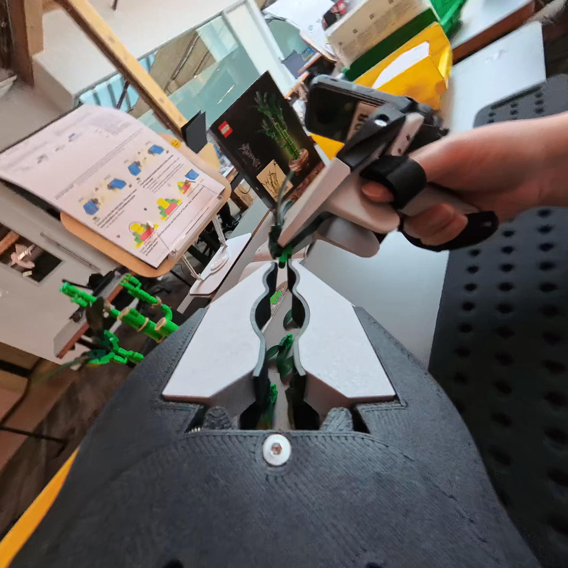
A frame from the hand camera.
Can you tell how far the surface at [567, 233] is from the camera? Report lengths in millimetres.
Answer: 198 millimetres
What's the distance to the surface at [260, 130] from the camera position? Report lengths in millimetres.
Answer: 572 millimetres
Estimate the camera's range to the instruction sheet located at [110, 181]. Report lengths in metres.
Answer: 0.53 metres
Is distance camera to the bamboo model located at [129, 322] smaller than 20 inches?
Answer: yep
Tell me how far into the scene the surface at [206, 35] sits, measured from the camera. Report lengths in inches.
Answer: 186 inches
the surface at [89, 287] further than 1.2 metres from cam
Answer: yep
